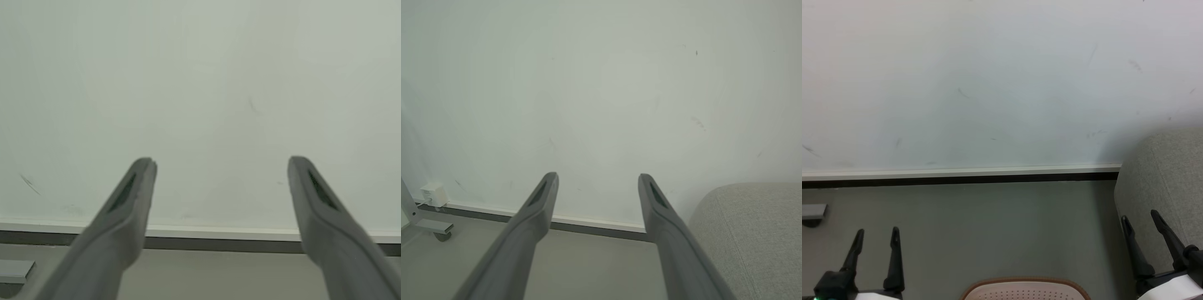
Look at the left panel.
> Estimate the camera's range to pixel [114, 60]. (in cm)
56.5
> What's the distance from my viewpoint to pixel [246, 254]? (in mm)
751
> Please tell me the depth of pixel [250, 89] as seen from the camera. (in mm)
577
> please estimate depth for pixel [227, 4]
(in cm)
51.5
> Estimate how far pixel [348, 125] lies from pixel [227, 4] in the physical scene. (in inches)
12.4
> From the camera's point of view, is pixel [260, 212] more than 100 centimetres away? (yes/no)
No.
